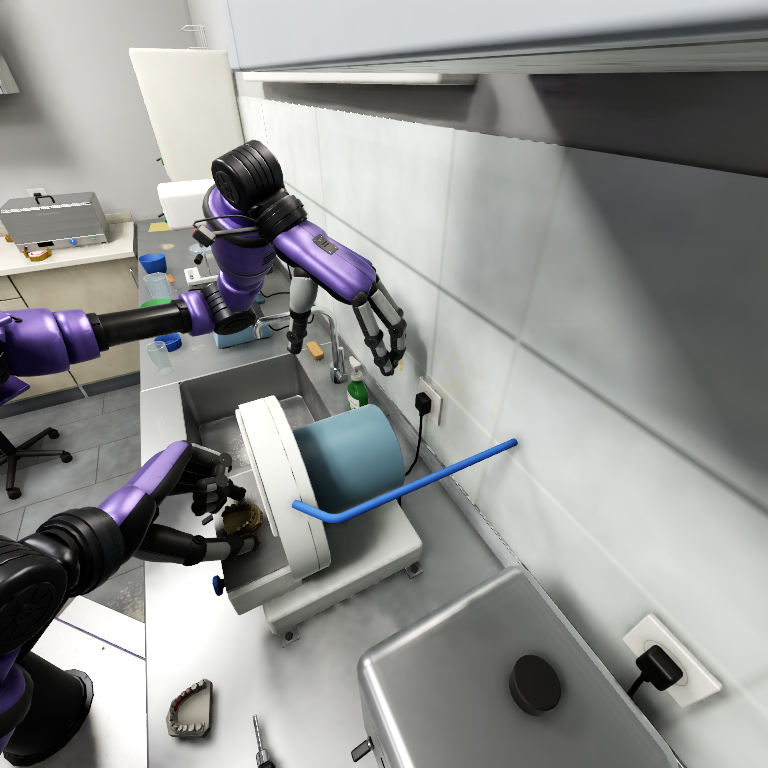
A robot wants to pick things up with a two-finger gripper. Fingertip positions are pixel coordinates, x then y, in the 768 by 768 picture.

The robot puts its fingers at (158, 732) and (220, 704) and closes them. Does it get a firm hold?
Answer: Yes

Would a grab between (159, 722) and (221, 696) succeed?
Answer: Yes

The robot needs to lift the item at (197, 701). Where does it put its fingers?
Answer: [[168, 744], [215, 675]]

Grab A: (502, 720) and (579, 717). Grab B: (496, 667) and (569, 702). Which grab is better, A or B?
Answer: B

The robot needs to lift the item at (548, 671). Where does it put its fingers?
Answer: [[505, 656], [560, 724]]

